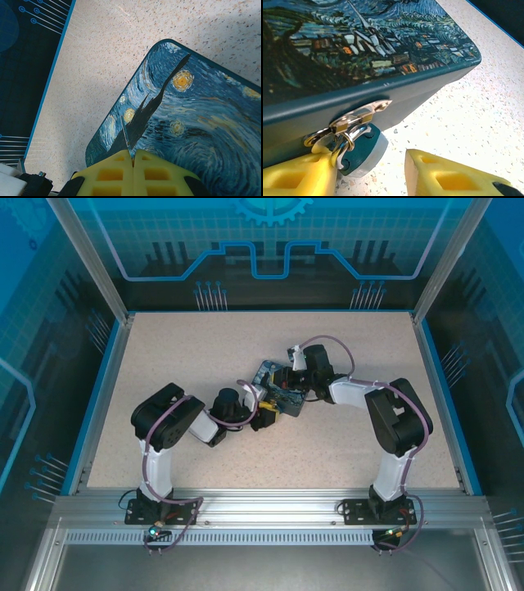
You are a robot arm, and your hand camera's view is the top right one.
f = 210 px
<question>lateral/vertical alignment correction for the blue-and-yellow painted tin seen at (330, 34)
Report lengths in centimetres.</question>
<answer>left: 1.3, up: 5.6</answer>
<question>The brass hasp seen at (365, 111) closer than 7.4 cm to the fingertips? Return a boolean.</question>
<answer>True</answer>
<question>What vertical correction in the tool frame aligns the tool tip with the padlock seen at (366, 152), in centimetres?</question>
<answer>up: 1.0</answer>
